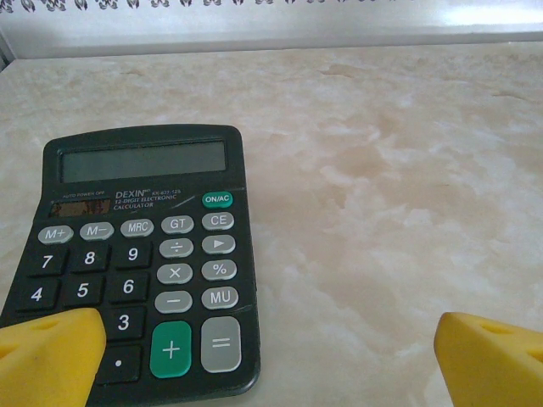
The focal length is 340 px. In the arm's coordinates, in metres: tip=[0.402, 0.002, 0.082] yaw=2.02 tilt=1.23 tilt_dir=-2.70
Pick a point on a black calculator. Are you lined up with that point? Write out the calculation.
Black calculator: pixel (141, 254)
Where the gripper would land if it went straight down: (267, 398)
Gap right in the image ≈ -0.063 m
Gap up in the image ≈ 0.058 m
Image right, in the arm's axes = (cos(yaw), sin(yaw)) = (cos(2.02), sin(2.02)) = (-0.434, 0.901)
Image up, in the arm's axes = (-sin(yaw), cos(yaw)) = (-0.901, -0.434)
Move = gap right × image right + gap up × image up = -0.063 × (-0.434, 0.901) + 0.058 × (-0.901, -0.434) = (-0.025, -0.082) m
New position = tip + move = (0.402, 0.002) + (-0.025, -0.082) = (0.377, -0.080) m
Distance to move = √((-0.025)² + (-0.082)²) = 0.086 m
Lined up (within 0.02 m)? 0.086 ≥ 0.02, so no
